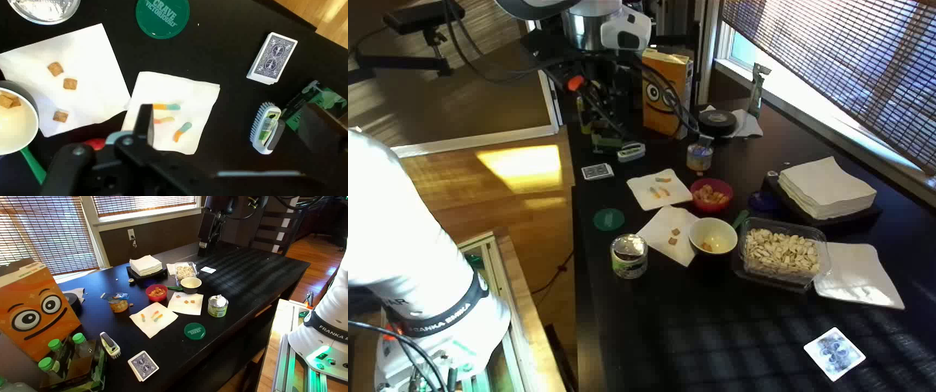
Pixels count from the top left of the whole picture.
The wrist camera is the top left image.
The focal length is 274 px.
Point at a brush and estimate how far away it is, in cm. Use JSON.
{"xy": [267, 128], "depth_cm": 57.3}
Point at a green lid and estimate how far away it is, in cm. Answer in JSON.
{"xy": [162, 11], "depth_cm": 43.6}
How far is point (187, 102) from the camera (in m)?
0.530
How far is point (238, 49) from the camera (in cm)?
51.0
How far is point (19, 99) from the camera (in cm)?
42.4
